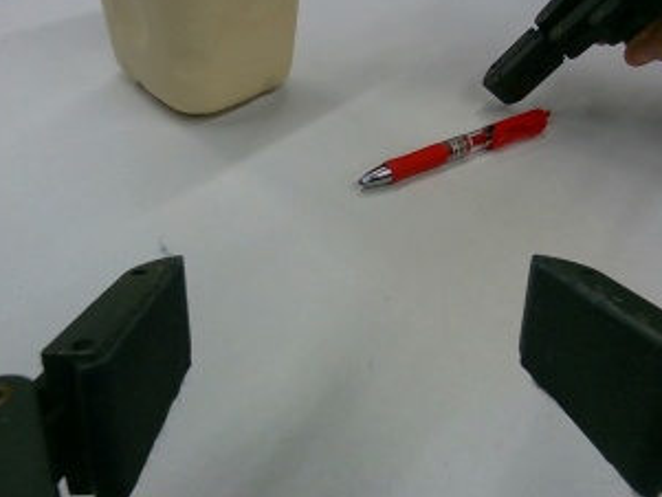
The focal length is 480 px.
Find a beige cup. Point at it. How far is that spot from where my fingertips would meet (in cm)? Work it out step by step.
Where the fingertips would meet: at (359, 282), depth ≈ 11.4 cm
Beige cup: at (201, 36), depth ≈ 22.3 cm
Forward = object depth - fingertip depth = 22.3 - 11.4 = 10.9 cm
Right of the fingertips ≈ -6.5 cm
Down from the fingertips ≈ -10.8 cm
Straight-line distance = √(forward² + right² + down²) = √(10.9² + (-6.5)² + (-10.8)²) = 16.7 cm
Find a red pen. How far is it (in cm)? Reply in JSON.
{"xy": [517, 128], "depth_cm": 28.1}
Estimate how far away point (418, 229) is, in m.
0.226
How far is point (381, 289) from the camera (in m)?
0.200
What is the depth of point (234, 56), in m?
0.242
